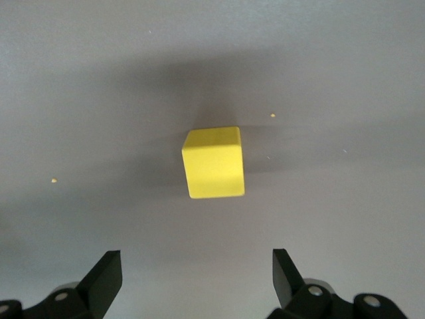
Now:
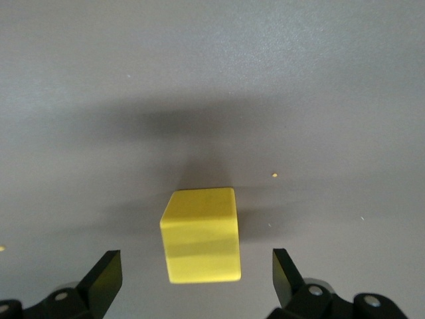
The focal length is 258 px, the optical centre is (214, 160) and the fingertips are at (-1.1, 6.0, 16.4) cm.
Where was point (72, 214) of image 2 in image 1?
[108, 151]
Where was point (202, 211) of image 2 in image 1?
[214, 142]
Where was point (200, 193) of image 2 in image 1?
[211, 130]
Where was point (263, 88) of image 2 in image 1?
[264, 39]
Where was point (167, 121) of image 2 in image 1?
[183, 71]
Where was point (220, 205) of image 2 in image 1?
[228, 137]
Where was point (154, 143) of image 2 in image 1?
[172, 90]
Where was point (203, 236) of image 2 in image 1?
[215, 161]
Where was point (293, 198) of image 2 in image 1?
[288, 135]
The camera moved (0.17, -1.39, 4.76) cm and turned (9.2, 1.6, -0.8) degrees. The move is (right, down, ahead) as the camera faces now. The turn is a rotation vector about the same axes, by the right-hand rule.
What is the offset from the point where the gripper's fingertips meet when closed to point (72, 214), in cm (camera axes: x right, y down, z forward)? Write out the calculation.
In image 1: (108, 151)
Lens distortion: small
Without the rotation = (108, 151) rotated by (-9.2, -1.6, 0.8) degrees = (99, 191)
Disparity in x = 99 - 72 = 27 px
Pixels from centre = 99 - 214 = -115 px
Depth = (focal length * move right - pixels from centre * move ahead) / disparity = (258 * 0.17 - (-115) * 4.76) / 27 = (43.86 - (-547.4)) / 27 = 591.26 / 27 = 21.9 cm
Right of the camera = (x - centre x) * depth / focal length = (72 - 214) * 21.9 / 258 = -12.1 cm
Down from the camera = (y - centre y) * depth / focal length = (214 - 160) * 21.9 / 258 = 4.6 cm
Offset = (right, down, depth) - fingertips = (-12.1, 4.6, 21.9) - (-1.1, 6.0, 16.4) = (-11.0, -1.4, 5.5) cm
Would closing now pinch that exact spot? no
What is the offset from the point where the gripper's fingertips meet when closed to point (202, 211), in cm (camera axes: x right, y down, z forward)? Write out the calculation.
In image 1: (214, 142)
Lens distortion: small
Without the rotation = (214, 142) rotated by (-9.2, -1.6, 0.8) degrees = (207, 183)
Disparity in y = 183 - 211 = -28 px
Pixels from centre = 183 - 160 = 23 px
Depth = (focal length * move down - pixels from centre * move ahead) / disparity = (258 * (-1.39) - 23 * 4.76) / (-28) = (-358.62 - 109.48) / (-28) = -468.1 / (-28) = 16.7 cm
Right of the camera = (x - centre x) * depth / focal length = (202 - 214) * 16.7 / 258 = -0.8 cm
Down from the camera = (y - centre y) * depth / focal length = (211 - 160) * 16.7 / 258 = 3.3 cm
Offset = (right, down, depth) - fingertips = (-0.8, 3.3, 16.7) - (-1.1, 6.0, 16.4) = (0.3, -2.7, 0.3) cm
Would closing now pinch that exact spot? no
